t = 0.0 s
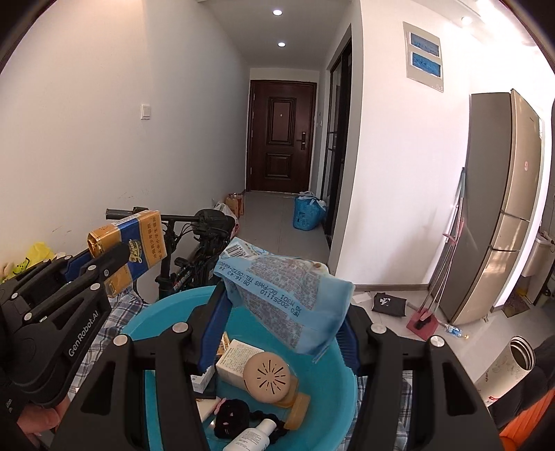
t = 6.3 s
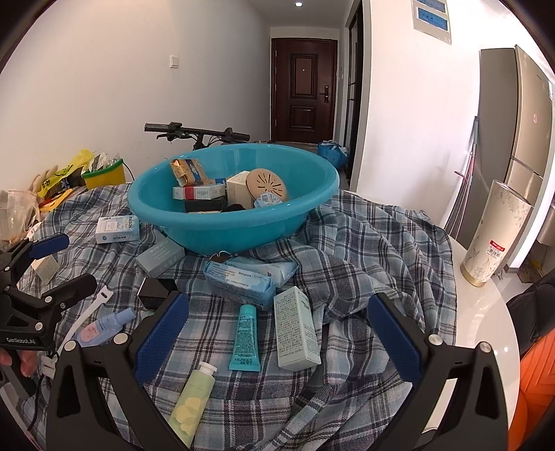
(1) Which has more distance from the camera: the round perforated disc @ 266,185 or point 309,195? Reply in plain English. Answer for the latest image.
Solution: When point 309,195 and the round perforated disc @ 266,185 are compared by camera distance, the farther is the round perforated disc @ 266,185.
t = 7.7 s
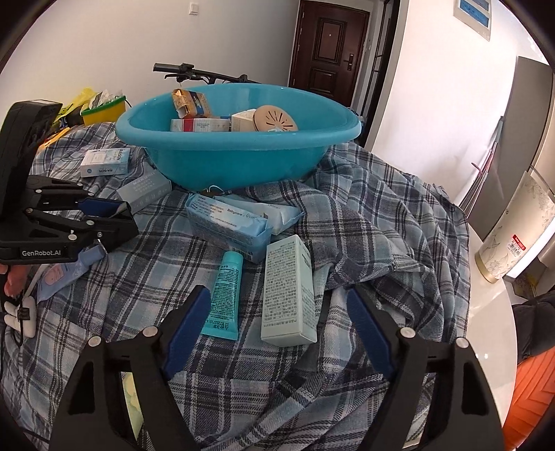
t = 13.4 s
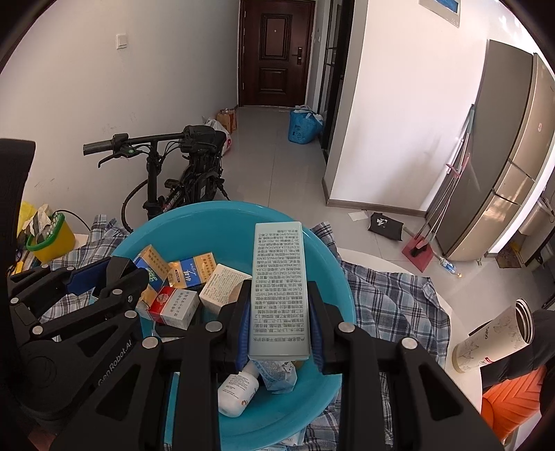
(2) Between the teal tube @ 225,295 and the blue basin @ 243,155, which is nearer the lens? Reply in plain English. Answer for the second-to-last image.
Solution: Of the blue basin @ 243,155 and the teal tube @ 225,295, the lower depth value goes to the teal tube.
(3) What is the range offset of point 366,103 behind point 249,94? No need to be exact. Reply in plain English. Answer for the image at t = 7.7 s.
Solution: From the camera, point 366,103 is more distant than point 249,94 by 1.9 m.
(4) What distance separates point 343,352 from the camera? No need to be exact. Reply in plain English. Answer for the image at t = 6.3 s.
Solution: The camera is separated from point 343,352 by 0.2 m.
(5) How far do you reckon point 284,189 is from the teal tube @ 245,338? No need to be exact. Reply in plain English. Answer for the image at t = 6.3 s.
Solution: The actual distance between point 284,189 and the teal tube @ 245,338 is close to 0.3 m.
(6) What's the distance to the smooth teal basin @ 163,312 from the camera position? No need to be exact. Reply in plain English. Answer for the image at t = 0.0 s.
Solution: From where the picture was taken, the smooth teal basin @ 163,312 is about 0.3 m away.
